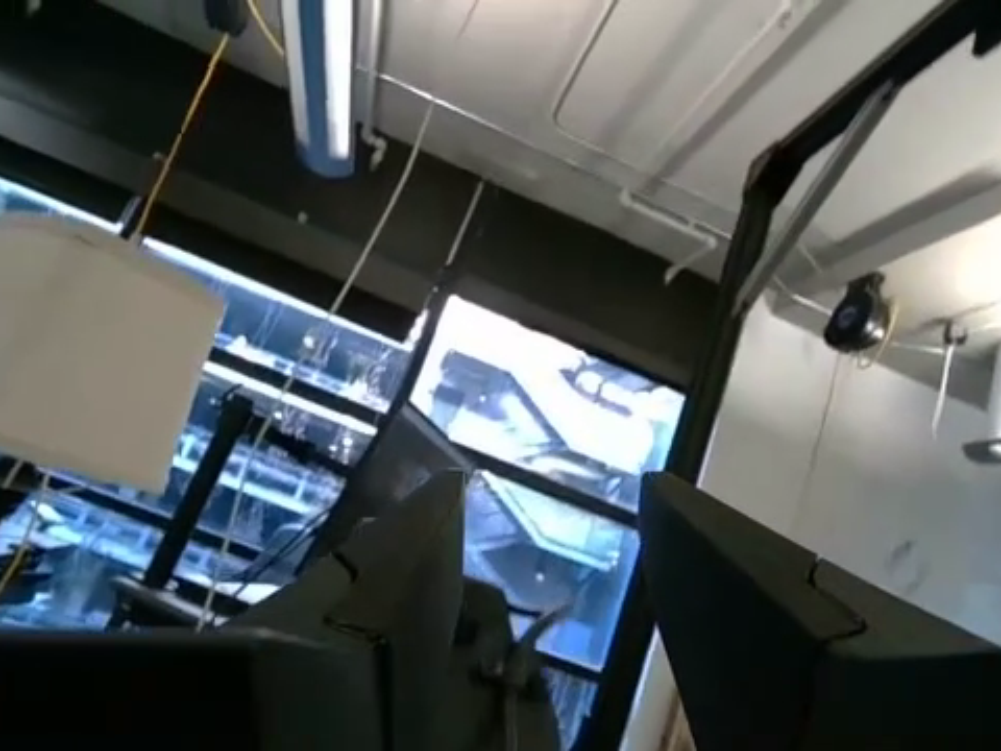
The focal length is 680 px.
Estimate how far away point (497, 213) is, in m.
3.822
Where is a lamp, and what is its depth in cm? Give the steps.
Location: (326, 105)
Opposite edges: (290, 88), (351, 88)
Size in the image = 351 - 290 = 61 px
Physical size: about 18.6 cm
Depth = focal length * physical size / size in the image = 680 * 18.6 / 61 = 207.3 cm
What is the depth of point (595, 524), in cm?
376.6
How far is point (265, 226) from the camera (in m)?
3.487
